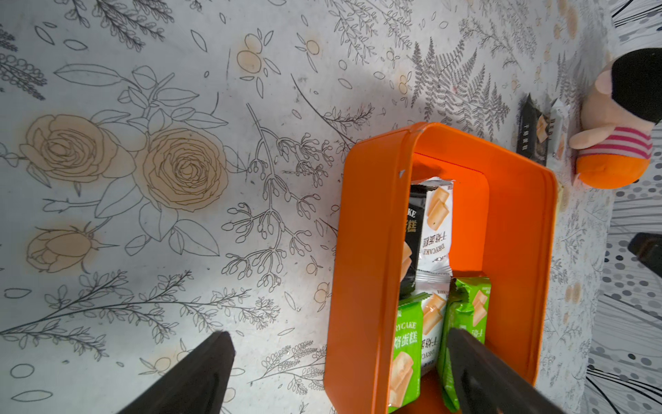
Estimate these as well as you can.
**How long is a straight line from the fingertips to the shallow orange plastic storage box at pixel (x=358, y=251)? Give it in cm.**
5.5 cm

